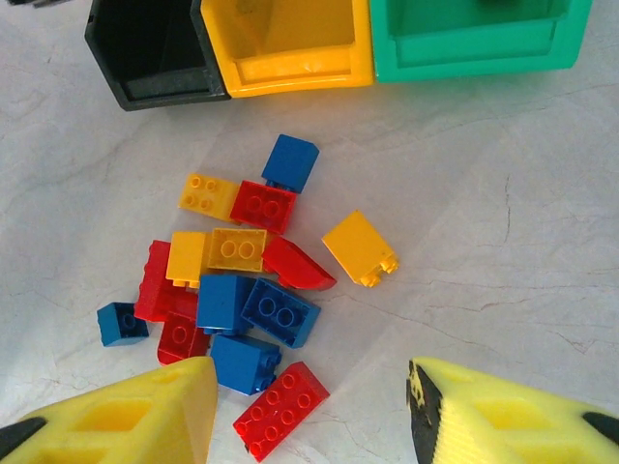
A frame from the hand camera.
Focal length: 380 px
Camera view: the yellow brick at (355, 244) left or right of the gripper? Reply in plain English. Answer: Should be right.
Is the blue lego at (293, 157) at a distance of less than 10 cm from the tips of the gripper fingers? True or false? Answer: False.
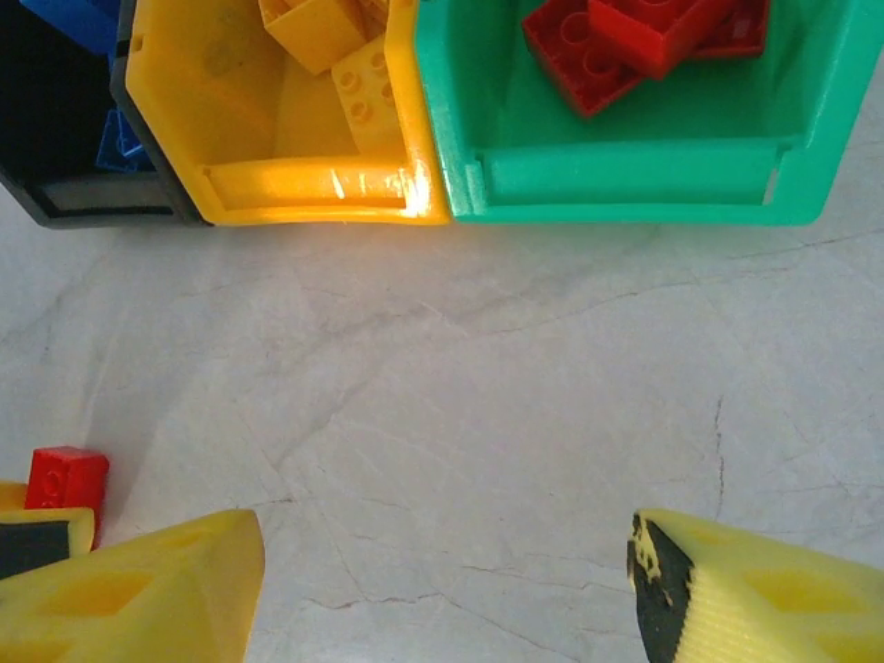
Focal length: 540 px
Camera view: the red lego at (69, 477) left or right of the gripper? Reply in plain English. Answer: Should be left.
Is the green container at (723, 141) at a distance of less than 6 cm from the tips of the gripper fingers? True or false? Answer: False.
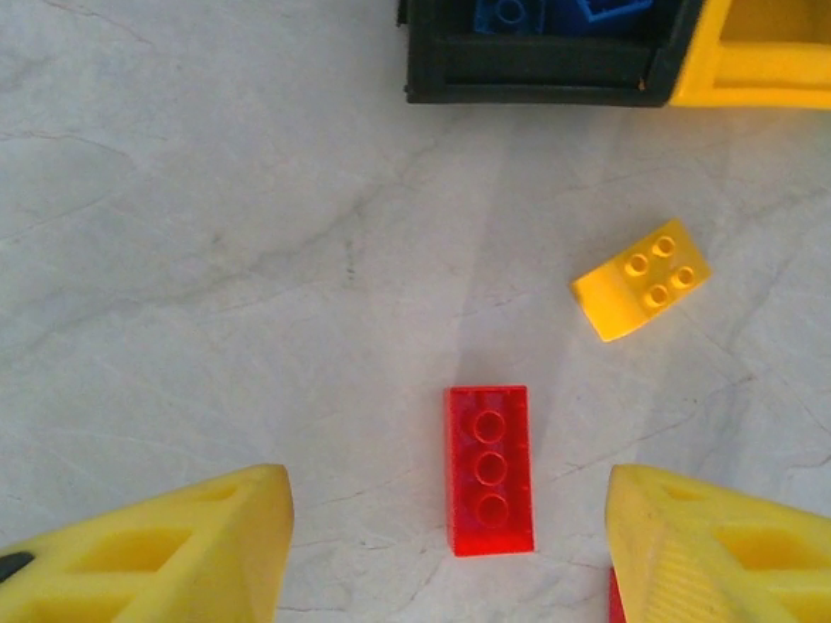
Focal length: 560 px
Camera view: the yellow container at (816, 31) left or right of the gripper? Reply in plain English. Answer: Should be right.
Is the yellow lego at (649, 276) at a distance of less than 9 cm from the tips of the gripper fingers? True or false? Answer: False.
